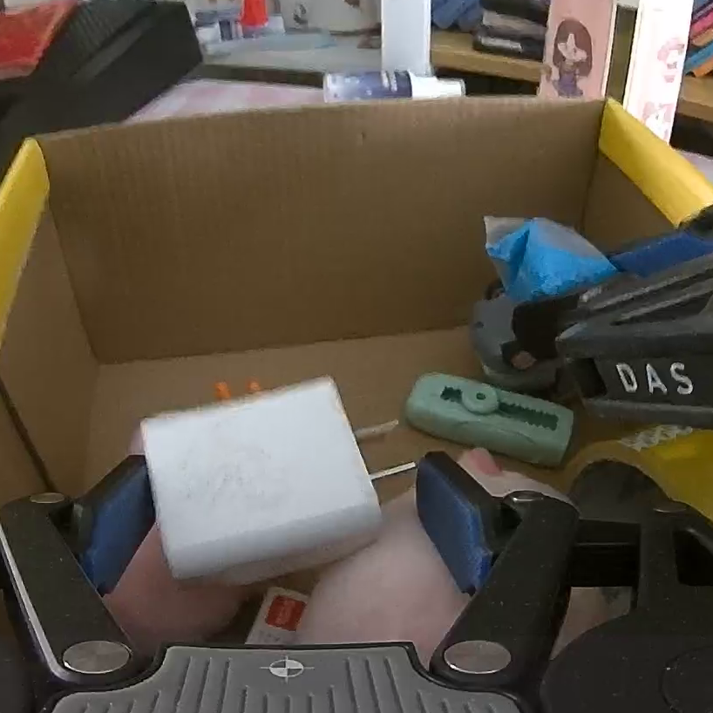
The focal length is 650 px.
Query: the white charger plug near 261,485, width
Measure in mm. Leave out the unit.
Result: 46
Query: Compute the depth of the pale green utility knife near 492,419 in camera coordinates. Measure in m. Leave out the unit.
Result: 0.243
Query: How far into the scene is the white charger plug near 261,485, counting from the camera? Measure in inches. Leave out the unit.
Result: 5.2
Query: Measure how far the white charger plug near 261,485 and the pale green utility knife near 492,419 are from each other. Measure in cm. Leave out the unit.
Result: 13.9
